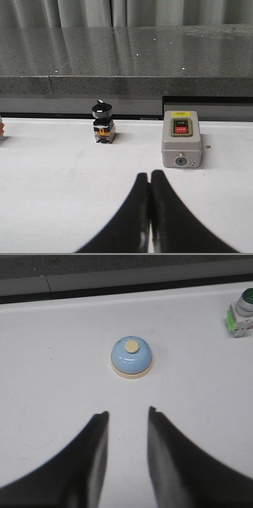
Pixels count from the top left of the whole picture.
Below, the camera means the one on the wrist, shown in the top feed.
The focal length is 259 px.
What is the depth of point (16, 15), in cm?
115.7
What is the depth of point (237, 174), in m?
0.381
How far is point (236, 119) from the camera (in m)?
0.521
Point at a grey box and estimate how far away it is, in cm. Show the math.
Pixel: (181, 138)
Edges: (162, 139), (201, 139)
Apparent size = 201 − 162 = 39 px
Physical size ≈ 5.7 cm
Distance from the camera = focal length × physical size / apparent size = 259 × 5.7 / 39 = 37.9 cm
